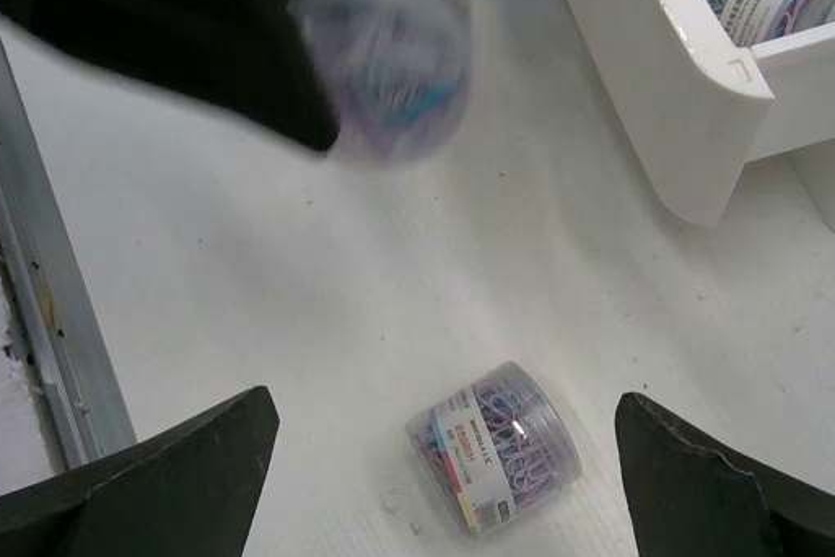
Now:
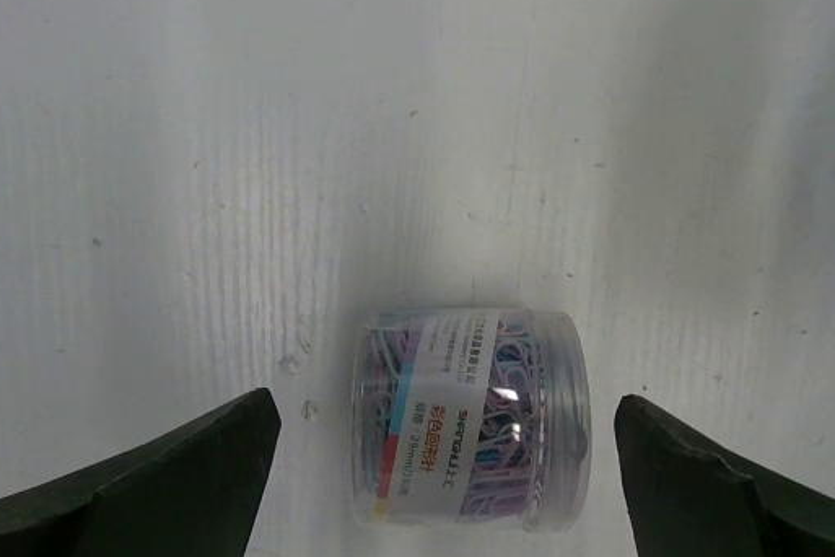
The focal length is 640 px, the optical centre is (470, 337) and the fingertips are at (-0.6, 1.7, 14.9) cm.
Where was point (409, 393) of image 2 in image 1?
[439, 428]
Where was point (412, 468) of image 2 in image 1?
[464, 463]
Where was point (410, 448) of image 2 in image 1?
[456, 453]
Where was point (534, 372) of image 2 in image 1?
[503, 392]
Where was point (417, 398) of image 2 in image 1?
[445, 428]
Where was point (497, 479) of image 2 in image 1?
[520, 456]
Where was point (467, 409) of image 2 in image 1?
[473, 418]
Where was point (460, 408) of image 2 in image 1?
[469, 420]
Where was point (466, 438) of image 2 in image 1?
[482, 434]
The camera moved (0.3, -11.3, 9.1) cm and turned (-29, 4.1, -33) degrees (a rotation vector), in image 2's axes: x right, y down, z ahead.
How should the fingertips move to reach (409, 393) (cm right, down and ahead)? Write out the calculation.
Same point in image 1: (439, 428)
Lens distortion: small
Corrected for the turn = (439, 428) rotated by (29, -4.1, 33) degrees = (440, 62)
Parallax in y = 62 - 393 = -331 px
Pixels from centre = 62 - 337 = -275 px
Depth = (focal length · move down - pixels from centre · move ahead) / parallax = (640 · (-11.3) - (-275) · 9.1) / (-331) = (-7232 - (-2502.5)) / (-331) = -4729.5 / (-331) = 14.3 cm
Right of the camera = (x - centre x) · depth / focal length = (409 - 470) · 14.3 / 640 = -1.4 cm
Down from the camera = (y - centre y) · depth / focal length = (393 - 337) · 14.3 / 640 = 1.3 cm
Offset = (right, down, depth) - fingertips = (-1.4, 1.3, 14.3) - (-0.6, 1.7, 14.9) = (-0.8, -0.4, -0.6) cm
Between the fingers? yes
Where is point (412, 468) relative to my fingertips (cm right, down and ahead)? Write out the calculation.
Same point in image 1: (464, 463)
Lens distortion: small
Corrected for the turn = (464, 463) rotated by (29, -4.1, 33) degrees = (443, 110)
Parallax in y = 110 - 468 = -358 px
Pixels from centre = 110 - 337 = -227 px
Depth = (focal length · move down - pixels from centre · move ahead) / parallax = (640 · (-11.3) - (-227) · 9.1) / (-358) = (-7232 - (-2065.7)) / (-358) = -5166.3 / (-358) = 14.4 cm
Right of the camera = (x - centre x) · depth / focal length = (412 - 470) · 14.4 / 640 = -1.3 cm
Down from the camera = (y - centre y) · depth / focal length = (468 - 337) · 14.4 / 640 = 2.9 cm
Offset = (right, down, depth) - fingertips = (-1.3, 2.9, 14.4) - (-0.6, 1.7, 14.9) = (-0.7, 1.2, -0.5) cm
Between the fingers? yes
